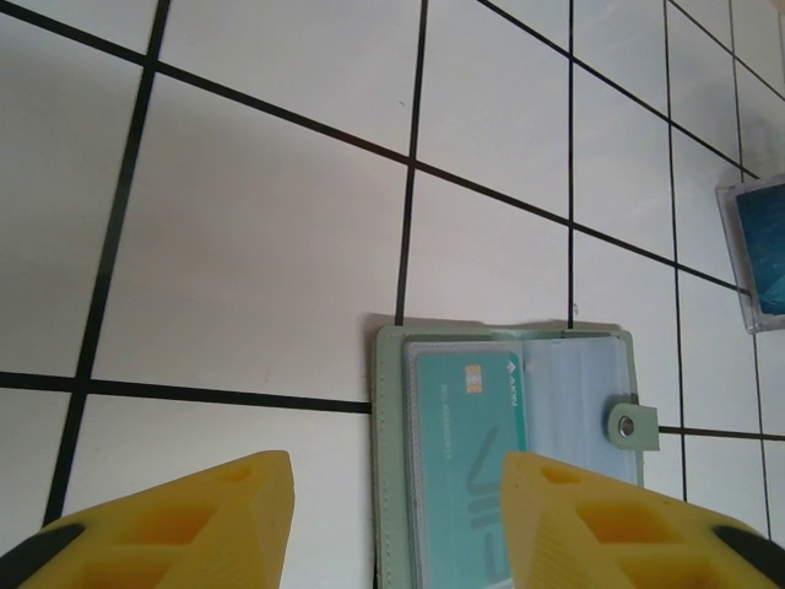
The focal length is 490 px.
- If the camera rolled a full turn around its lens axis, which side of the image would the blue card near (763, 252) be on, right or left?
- Right
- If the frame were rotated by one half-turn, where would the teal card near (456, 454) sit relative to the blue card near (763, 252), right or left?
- Right
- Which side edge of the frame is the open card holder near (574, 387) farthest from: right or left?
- Left
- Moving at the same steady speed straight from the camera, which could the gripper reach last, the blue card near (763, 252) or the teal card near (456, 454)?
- The blue card
